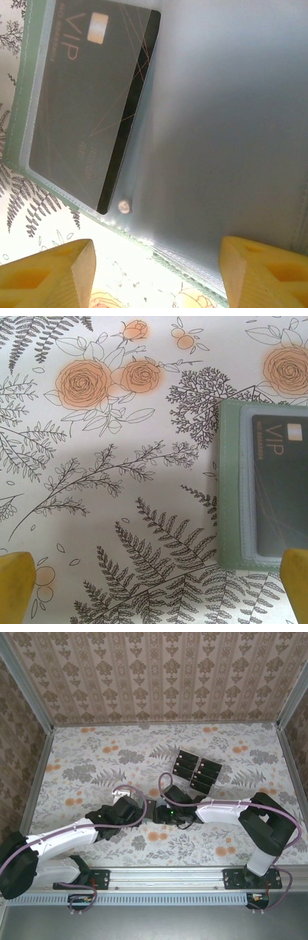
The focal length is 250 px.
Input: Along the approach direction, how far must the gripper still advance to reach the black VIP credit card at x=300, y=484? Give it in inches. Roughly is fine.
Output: 2 in
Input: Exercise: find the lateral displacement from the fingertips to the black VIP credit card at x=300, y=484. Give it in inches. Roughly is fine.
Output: 3 in to the right
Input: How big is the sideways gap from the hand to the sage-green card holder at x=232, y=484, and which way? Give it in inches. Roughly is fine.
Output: 2 in to the right
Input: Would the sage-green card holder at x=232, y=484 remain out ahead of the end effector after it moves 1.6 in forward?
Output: yes
